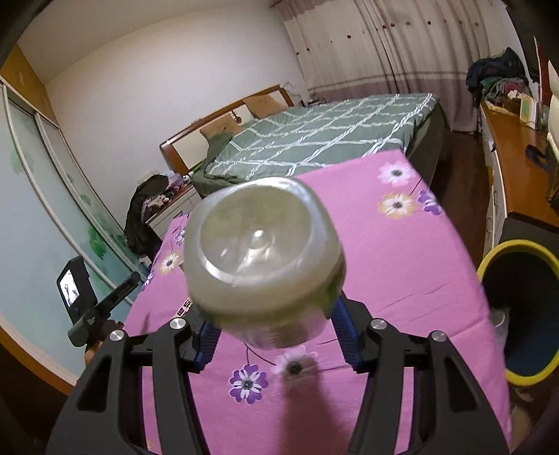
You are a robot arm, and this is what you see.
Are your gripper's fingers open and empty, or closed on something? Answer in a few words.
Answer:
Closed on a pale object.
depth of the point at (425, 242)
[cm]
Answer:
23.2 cm
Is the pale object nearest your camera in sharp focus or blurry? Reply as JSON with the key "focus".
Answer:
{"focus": "blurry"}
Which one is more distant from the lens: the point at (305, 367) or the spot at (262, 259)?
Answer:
the point at (305, 367)
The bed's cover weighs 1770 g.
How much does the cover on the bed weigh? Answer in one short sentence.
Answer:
The bed's cover weighs 1770 g.
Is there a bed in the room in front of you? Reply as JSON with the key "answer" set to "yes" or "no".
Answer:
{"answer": "yes"}
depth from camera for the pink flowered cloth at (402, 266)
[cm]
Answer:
22.6 cm
